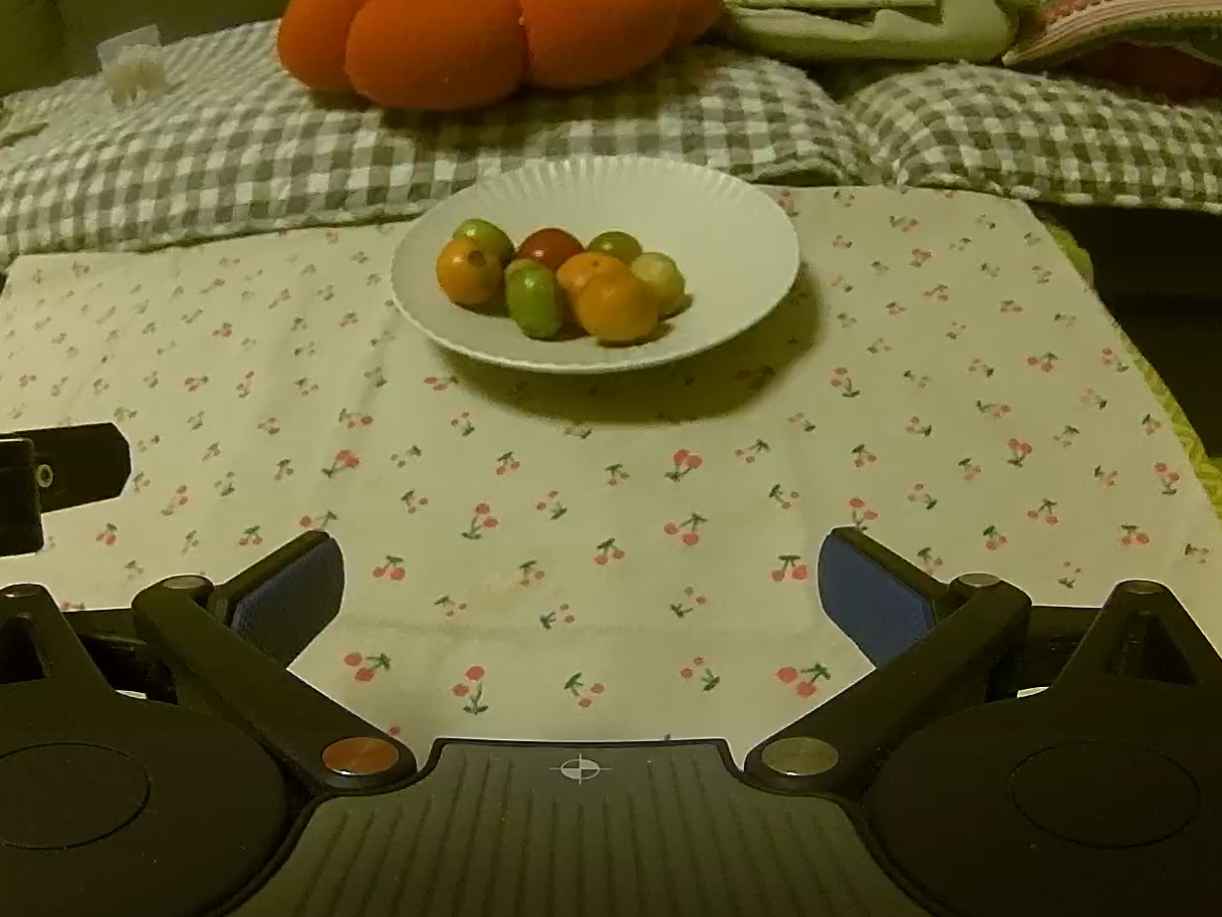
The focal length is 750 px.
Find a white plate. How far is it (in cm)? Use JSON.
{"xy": [734, 245], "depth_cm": 40.5}
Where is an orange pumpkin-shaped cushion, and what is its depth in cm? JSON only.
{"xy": [456, 18], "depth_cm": 45.6}
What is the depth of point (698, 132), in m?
0.496
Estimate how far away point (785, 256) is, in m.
0.368
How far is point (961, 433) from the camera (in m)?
0.310
